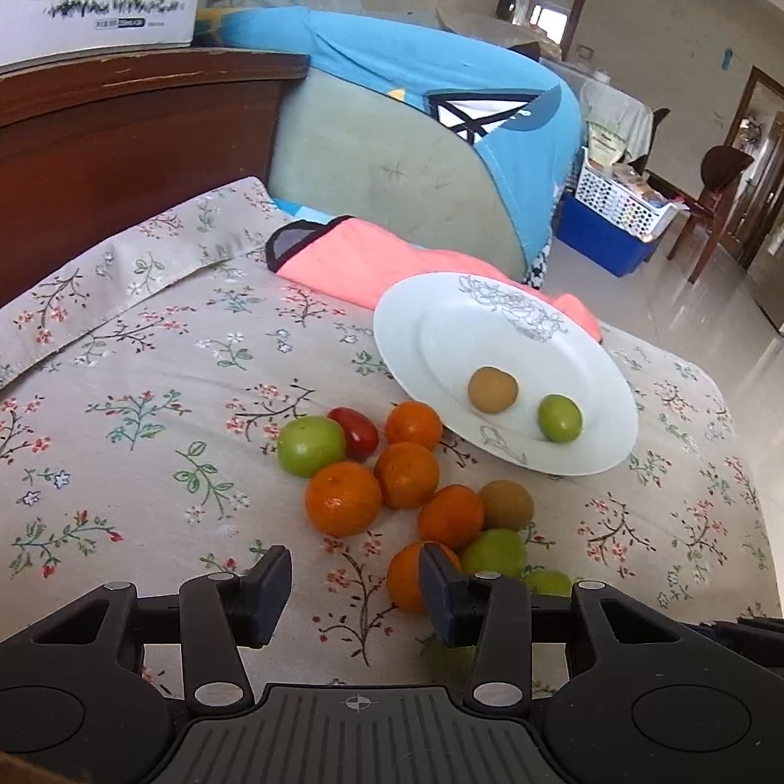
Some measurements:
Q1. To end up at the dark wooden headboard located at (x=24, y=205), should the white oval plate located at (x=439, y=326) be nudged left or right?
A1. left

Q2. Seen from the camera, does the white oval plate located at (x=439, y=326) have to move closer or farther to get over to the dark wooden headboard located at (x=24, y=205)?
A2. closer

Q3. Given the small red tomato located at (x=360, y=433), is the dark wooden headboard located at (x=24, y=205) down or up from it in the picture?
A3. up

Q4. Which is it in the photo: is the small red tomato located at (x=360, y=433) to the left or to the right of the dark wooden headboard located at (x=24, y=205)?
A4. right

